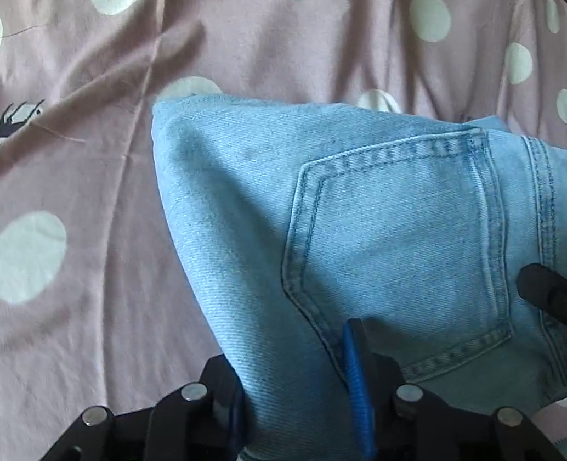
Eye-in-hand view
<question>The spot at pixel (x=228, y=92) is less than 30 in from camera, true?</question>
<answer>yes</answer>
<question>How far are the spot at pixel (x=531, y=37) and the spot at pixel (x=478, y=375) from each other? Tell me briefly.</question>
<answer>Looks like 21.2 in.</answer>
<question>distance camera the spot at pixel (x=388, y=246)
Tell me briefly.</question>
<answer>5.0 in, roughly.</answer>
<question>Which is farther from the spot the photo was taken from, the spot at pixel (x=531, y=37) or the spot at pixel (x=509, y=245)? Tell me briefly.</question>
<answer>The spot at pixel (x=531, y=37) sits farther back.</answer>
